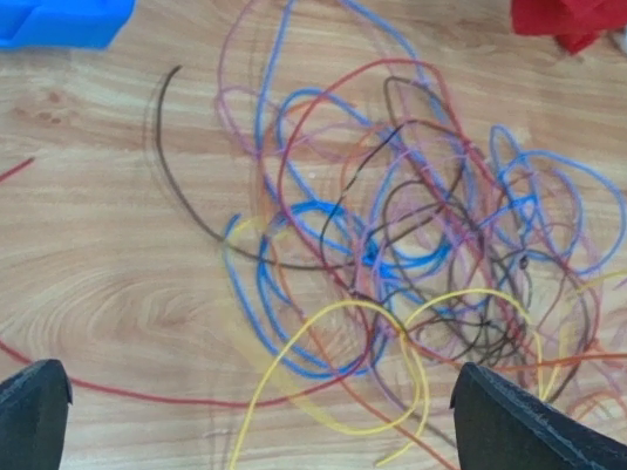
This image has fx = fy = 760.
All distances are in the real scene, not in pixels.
[request] Next, the distance between the point at column 620, row 322 and the point at column 27, row 294.
[reply] ~42.1 centimeters
[request] Next, the distance between the point at column 186, row 120 and the point at column 373, row 182.
[reply] ~12.1 centimeters
[request] Next, the distance between the point at column 374, row 434 and the point at column 314, row 239.
[reply] ~11.0 centimeters
[request] Distance from camera: which is greater, the point at column 314, row 239 or the point at column 27, row 294?
[reply] the point at column 314, row 239
[request] Give me the depth of the point at column 620, row 322.
[reply] ~56.0 centimeters
